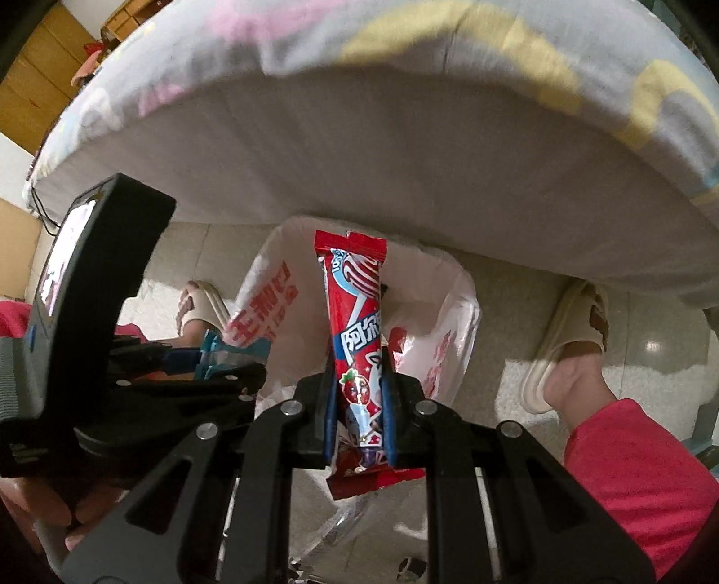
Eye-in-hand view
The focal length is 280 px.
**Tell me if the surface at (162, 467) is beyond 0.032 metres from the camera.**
Yes

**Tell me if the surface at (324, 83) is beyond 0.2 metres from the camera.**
No

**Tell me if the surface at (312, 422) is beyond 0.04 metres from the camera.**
Yes

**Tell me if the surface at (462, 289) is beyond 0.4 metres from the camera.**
No

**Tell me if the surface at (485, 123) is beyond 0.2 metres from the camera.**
No

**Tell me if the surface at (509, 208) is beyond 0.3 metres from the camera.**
No

